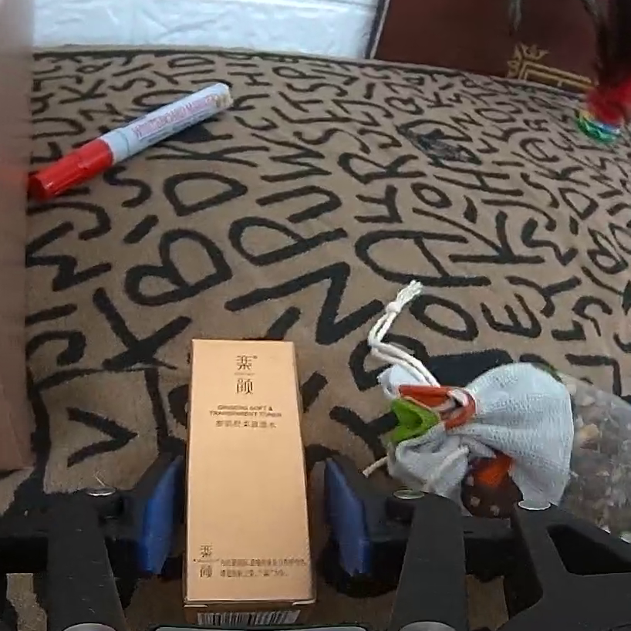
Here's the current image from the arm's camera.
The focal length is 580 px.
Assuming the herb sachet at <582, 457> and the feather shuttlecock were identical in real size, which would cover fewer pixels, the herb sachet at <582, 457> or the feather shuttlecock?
The feather shuttlecock.
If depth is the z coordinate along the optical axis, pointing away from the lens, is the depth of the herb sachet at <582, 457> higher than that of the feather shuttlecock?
No.
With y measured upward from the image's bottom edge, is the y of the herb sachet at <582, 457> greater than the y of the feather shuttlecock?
No.
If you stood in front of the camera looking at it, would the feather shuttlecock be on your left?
Yes.
